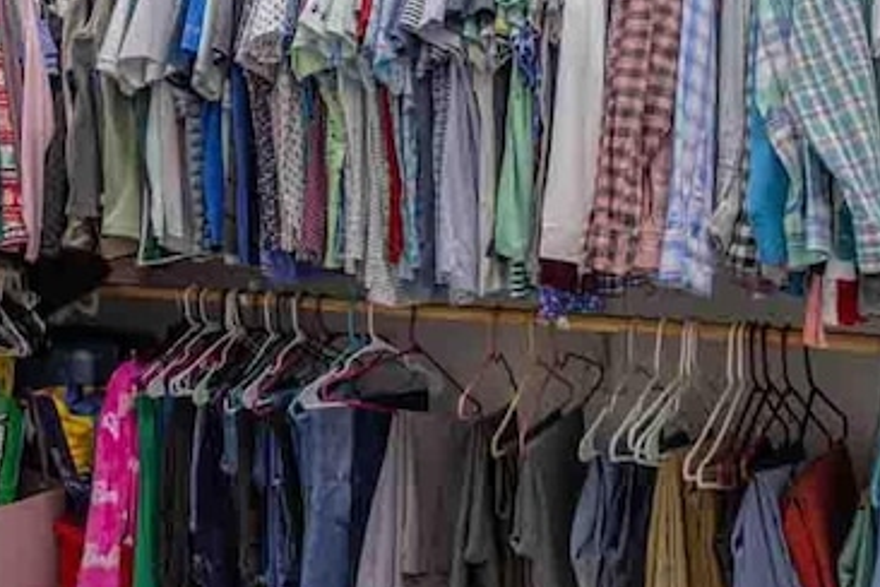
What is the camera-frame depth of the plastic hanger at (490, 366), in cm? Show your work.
Edge pixels: (499, 312), (460, 418)
Real size across the line of sight: about 26.2 cm
Size in the image = sqrt((499 - 460)^2 + (418 - 312)^2) = 113 px
Focal length: about 780 px
Depth = focal length * real size / size in the image = 780 * 26.2 / 113 = 180.8 cm
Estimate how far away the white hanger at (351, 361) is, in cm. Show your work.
Edge pixels: (375, 305), (301, 407)
Real size across the line of sight: about 27.7 cm
Size in the image = sqrt((375 - 301)^2 + (407 - 305)^2) = 126 px
Depth = focal length * real size / size in the image = 780 * 27.7 / 126 = 171.5 cm
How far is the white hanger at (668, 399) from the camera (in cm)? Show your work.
Edge pixels: (695, 324), (635, 459)
Real size across the line of sight: about 26.1 cm
Size in the image = sqrt((695 - 635)^2 + (459 - 324)^2) = 148 px
Depth = focal length * real size / size in the image = 780 * 26.1 / 148 = 137.6 cm
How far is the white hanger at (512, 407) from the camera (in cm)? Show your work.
Edge pixels: (533, 327), (489, 451)
Real size across the line of sight: about 25.8 cm
Size in the image = sqrt((533 - 489)^2 + (451 - 327)^2) = 132 px
Depth = focal length * real size / size in the image = 780 * 25.8 / 132 = 152.5 cm
